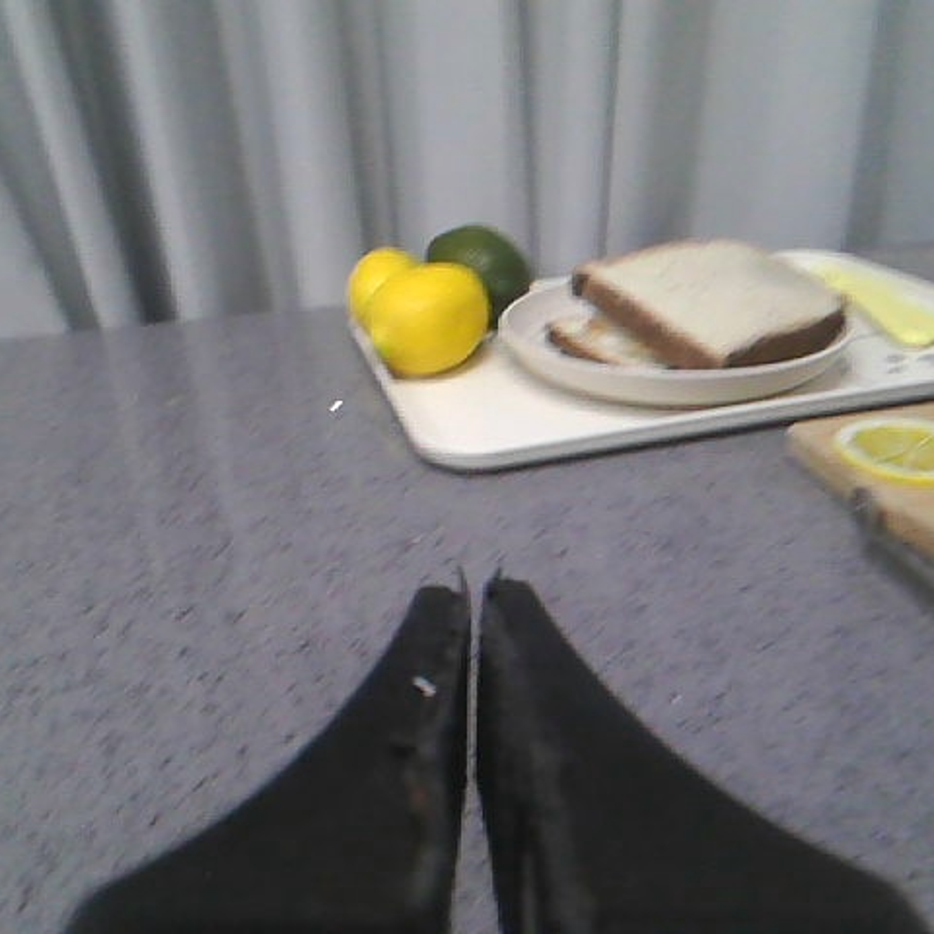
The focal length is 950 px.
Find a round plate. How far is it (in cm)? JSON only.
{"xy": [520, 329], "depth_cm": 58.6}
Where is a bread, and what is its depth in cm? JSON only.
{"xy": [711, 302], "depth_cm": 51.7}
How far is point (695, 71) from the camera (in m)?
0.748
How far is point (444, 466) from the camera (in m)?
0.453
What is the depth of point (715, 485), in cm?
42.5
